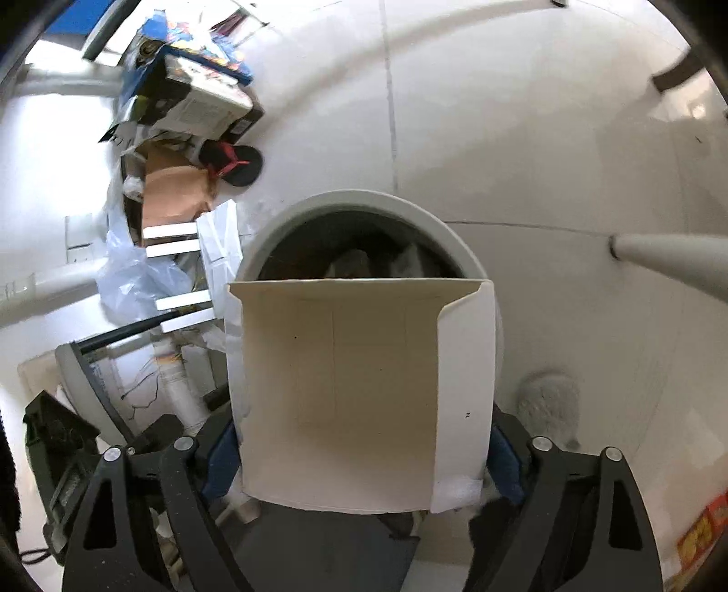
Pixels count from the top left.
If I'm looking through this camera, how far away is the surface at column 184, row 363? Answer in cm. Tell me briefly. 76.3 centimetres.
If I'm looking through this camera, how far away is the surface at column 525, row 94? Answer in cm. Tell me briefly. 29.4 centimetres.
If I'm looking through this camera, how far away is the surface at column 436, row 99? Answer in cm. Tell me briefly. 35.6 centimetres.
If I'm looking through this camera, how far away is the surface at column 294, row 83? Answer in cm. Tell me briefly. 43.7 centimetres.
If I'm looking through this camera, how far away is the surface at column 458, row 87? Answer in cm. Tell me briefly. 33.5 centimetres.
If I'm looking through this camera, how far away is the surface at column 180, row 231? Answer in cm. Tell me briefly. 55.5 centimetres.
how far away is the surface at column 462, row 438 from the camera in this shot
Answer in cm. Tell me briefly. 7.9 centimetres or so.
